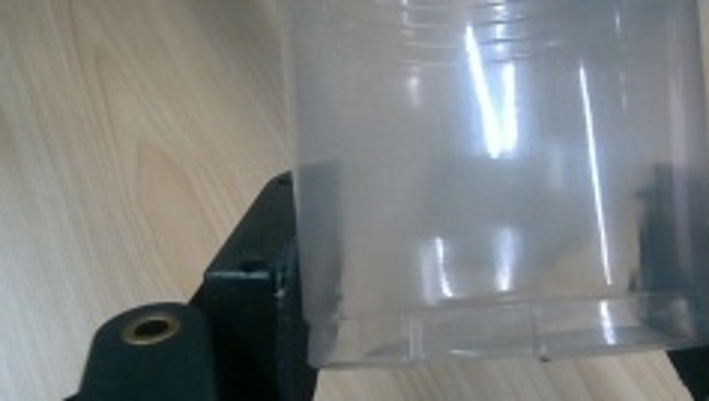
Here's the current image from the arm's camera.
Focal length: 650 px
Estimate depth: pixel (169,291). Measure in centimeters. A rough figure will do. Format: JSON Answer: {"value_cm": 26}
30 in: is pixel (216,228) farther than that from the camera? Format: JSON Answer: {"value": false}
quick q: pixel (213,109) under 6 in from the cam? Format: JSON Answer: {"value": false}
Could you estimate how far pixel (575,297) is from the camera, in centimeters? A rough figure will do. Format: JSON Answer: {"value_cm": 7}
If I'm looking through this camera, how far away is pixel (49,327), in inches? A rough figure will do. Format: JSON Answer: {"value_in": 10}
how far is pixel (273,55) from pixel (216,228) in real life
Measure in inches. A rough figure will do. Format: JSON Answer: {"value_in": 4}
